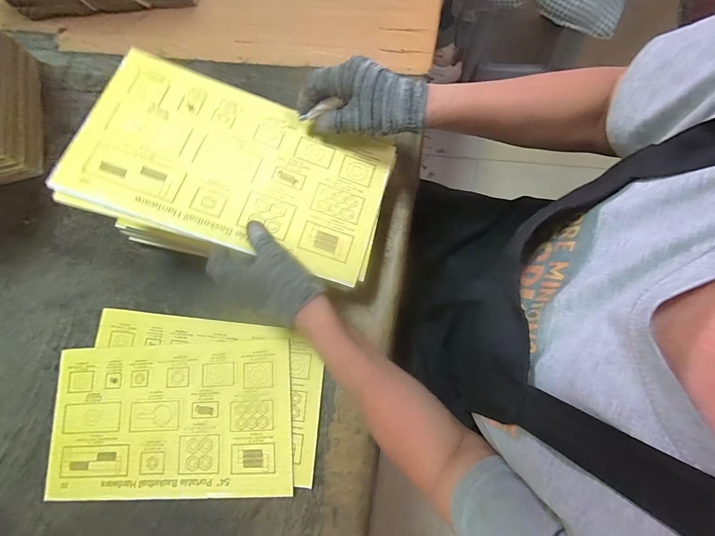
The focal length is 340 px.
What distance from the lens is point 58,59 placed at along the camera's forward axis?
21.01 inches

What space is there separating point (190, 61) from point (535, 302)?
591 mm

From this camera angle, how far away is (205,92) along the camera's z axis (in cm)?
37.6

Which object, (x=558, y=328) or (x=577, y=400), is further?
(x=558, y=328)

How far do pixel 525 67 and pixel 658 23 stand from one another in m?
0.58

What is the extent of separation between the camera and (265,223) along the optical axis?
1.193 ft

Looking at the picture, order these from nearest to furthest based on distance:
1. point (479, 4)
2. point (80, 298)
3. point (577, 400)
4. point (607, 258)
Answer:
1. point (577, 400)
2. point (607, 258)
3. point (80, 298)
4. point (479, 4)

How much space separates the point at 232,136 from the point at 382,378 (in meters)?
0.31

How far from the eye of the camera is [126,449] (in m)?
0.41

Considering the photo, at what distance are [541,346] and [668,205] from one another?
0.372ft

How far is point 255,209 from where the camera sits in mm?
365

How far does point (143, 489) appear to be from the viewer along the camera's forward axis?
0.39m

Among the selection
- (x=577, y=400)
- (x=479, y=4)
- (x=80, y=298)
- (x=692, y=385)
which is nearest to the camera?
(x=692, y=385)

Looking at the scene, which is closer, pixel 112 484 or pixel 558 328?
pixel 558 328

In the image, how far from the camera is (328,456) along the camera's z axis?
0.40m

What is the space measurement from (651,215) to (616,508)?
0.525 ft

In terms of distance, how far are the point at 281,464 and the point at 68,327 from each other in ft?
1.12

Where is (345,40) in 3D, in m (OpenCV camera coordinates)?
(-0.018, -0.342, 0.503)

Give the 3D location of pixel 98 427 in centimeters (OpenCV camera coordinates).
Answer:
(-32.0, 19.7, 41.4)

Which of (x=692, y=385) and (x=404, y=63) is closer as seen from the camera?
(x=692, y=385)

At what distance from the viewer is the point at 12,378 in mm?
439

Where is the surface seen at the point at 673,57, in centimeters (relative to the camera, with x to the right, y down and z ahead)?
(23.4, -15.6, 24.8)

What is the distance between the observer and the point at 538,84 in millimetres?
327
